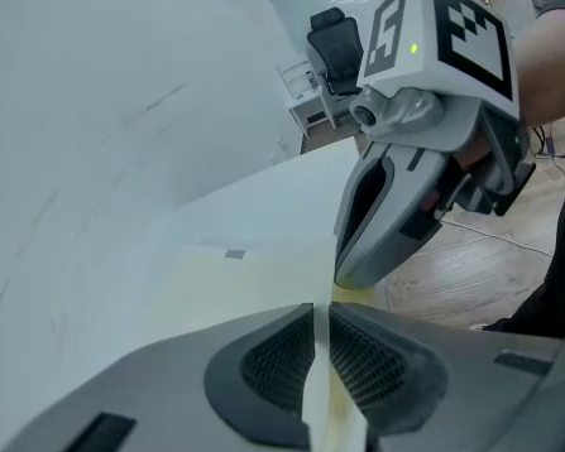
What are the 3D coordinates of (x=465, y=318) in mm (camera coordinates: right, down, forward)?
(752, 423, 552)

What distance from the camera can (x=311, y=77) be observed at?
5.958 feet

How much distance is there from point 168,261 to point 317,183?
1.330 feet

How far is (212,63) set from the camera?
2.920 feet

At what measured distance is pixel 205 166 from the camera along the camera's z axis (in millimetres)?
778

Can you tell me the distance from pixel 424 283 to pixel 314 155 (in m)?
0.813

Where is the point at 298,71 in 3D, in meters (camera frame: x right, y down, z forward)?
(0.126, -1.767, 1.795)

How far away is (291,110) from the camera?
188.0cm

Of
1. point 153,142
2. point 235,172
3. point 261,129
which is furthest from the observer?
point 261,129

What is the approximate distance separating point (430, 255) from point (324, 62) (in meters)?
2.053

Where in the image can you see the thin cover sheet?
(334,419)

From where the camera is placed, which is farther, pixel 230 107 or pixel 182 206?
pixel 230 107

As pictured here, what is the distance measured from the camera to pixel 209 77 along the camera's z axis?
0.853 m

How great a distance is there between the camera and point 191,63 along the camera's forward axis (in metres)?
0.749

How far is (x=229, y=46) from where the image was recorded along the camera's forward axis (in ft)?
3.446

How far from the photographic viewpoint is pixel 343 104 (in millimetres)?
1928

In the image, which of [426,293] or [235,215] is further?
[426,293]

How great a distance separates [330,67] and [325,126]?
67.6cm
